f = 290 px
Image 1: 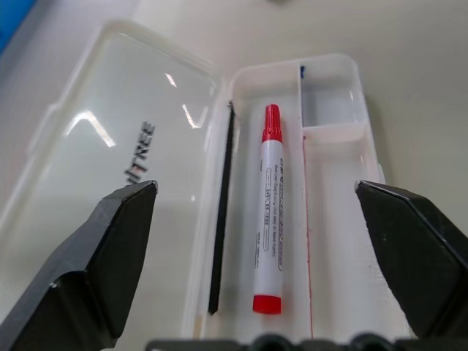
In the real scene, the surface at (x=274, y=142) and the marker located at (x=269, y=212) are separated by 4.6 centimetres, point to point.
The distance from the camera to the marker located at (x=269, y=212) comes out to 16.7 centimetres.
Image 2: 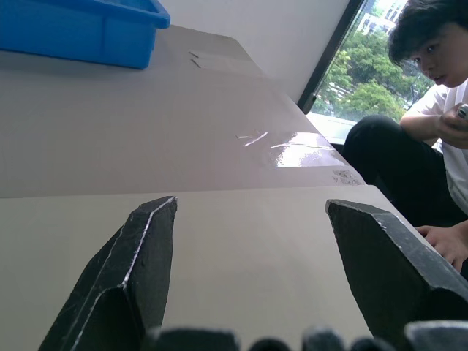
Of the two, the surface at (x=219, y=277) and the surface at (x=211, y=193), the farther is the surface at (x=211, y=193).
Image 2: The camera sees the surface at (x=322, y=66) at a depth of 102.7 centimetres.
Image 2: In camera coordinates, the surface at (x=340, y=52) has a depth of 111.1 centimetres.
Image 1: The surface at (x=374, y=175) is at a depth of 16.3 centimetres.
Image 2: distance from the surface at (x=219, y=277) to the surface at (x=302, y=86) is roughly 103.6 centimetres
